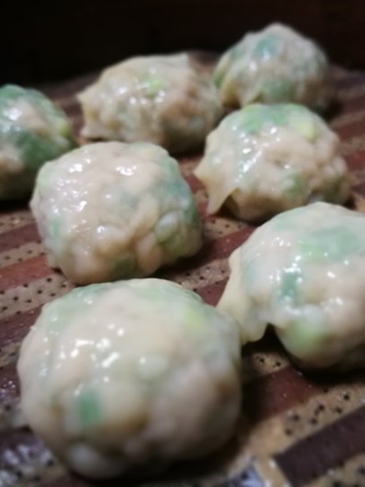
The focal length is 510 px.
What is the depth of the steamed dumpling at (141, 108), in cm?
19.8
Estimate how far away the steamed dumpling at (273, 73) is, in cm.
22.3
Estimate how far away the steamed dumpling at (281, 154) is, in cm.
16.6
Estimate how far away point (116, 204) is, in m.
0.13
